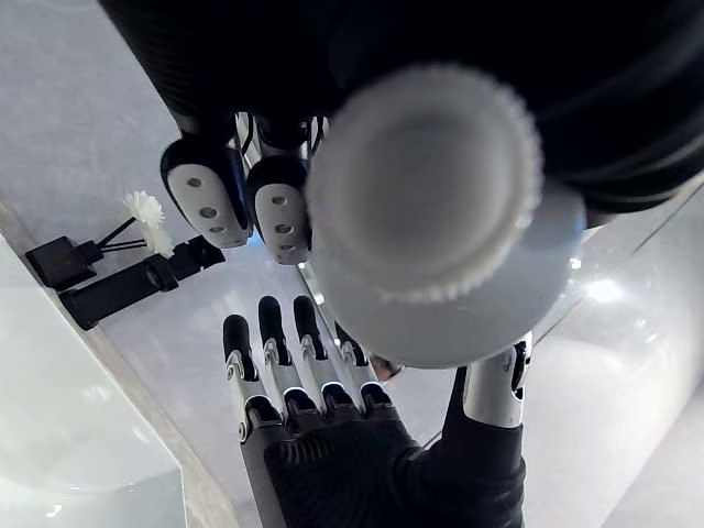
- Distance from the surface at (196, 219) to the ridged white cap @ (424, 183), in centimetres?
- Approx. 8.3 cm
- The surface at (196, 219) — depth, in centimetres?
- Approx. 10.9 cm
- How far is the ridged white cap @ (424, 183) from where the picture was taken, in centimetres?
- Approx. 5.7 cm
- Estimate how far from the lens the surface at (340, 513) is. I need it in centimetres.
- Approx. 10.1 cm
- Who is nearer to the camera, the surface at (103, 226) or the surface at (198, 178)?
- The surface at (198, 178)
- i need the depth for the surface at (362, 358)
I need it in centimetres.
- Approx. 19.0 cm
